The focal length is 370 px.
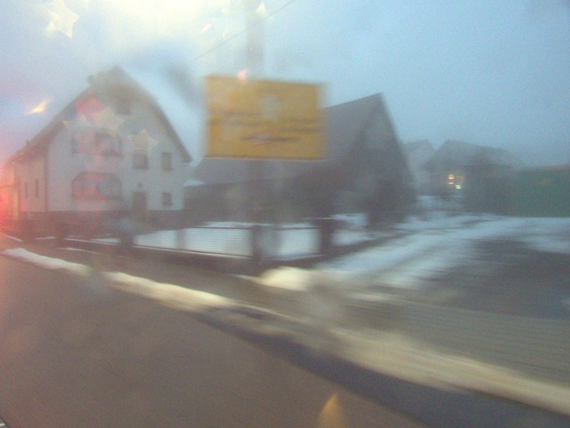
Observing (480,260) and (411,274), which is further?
(480,260)

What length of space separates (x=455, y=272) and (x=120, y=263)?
28.6 feet

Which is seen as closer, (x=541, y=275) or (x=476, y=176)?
(x=541, y=275)

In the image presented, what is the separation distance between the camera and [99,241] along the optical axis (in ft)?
43.3

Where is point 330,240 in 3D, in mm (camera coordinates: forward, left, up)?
(9085, -1086, -614)

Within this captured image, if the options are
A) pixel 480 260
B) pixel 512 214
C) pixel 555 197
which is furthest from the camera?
pixel 512 214

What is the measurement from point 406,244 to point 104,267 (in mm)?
8454

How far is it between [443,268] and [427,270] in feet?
1.13

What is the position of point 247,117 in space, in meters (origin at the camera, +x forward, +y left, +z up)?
(1.85, 0.19, 0.47)

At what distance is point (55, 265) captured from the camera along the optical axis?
10.1 metres

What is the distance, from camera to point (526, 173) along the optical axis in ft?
61.1

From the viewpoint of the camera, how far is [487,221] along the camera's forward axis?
1553cm

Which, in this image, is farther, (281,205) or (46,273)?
(281,205)

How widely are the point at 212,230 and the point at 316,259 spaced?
22.1ft

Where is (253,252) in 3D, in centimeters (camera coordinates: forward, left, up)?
(912, 79, -92)

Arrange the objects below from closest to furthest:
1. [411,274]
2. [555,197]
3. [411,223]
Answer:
[411,274]
[411,223]
[555,197]

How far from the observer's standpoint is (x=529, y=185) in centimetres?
1852

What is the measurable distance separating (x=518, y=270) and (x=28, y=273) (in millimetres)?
11202

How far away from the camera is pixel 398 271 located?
320 inches

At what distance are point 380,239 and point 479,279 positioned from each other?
4036 mm

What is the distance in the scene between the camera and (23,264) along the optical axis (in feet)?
35.7

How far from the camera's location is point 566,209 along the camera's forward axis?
17.5 m

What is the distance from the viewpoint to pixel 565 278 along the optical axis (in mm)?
6672
